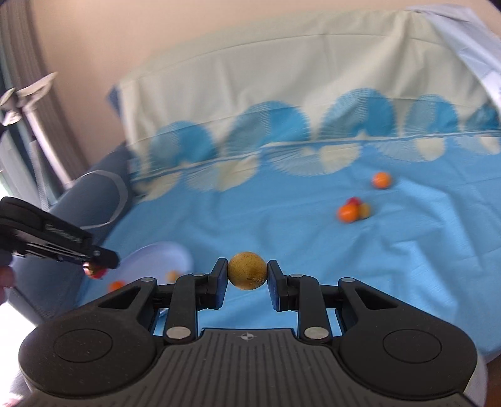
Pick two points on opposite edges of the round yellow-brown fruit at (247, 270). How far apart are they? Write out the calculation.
True size ≈ 2.2 cm
Endpoints: (247, 251), (247, 290)
Size in pixels = 290 − 251 = 39 px
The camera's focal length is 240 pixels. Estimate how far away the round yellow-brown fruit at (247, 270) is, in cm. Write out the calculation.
Distance from the camera = focal length × true size / size in pixels = 240 × 2.2 / 39 = 13.5 cm
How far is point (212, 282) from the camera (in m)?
0.100
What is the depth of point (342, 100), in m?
0.570
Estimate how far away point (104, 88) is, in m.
0.810
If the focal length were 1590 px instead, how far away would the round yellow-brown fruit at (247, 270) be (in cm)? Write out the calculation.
Distance from the camera = focal length × true size / size in pixels = 1590 × 2.2 / 39 = 89.7 cm
